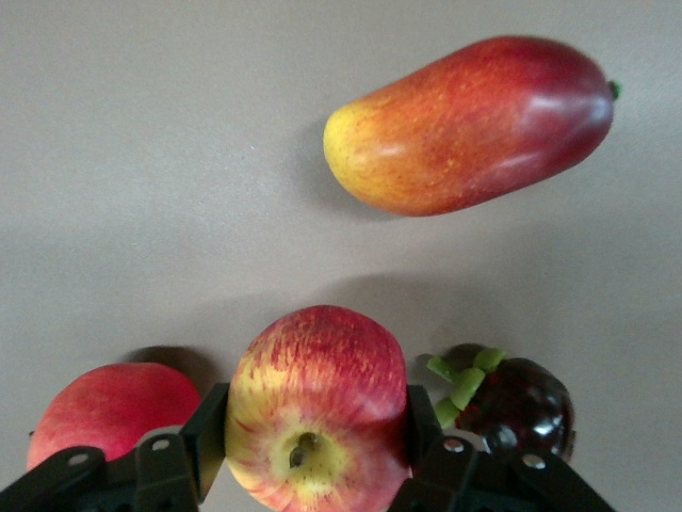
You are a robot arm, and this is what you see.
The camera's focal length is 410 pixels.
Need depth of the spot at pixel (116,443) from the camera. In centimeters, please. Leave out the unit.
18.2
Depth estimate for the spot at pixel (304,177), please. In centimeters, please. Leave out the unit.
21.7
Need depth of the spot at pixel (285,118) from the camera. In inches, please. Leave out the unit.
8.3
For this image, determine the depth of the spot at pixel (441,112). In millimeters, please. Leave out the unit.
158
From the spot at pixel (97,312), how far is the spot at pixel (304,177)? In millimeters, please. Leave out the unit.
143
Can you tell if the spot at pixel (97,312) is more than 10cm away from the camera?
yes
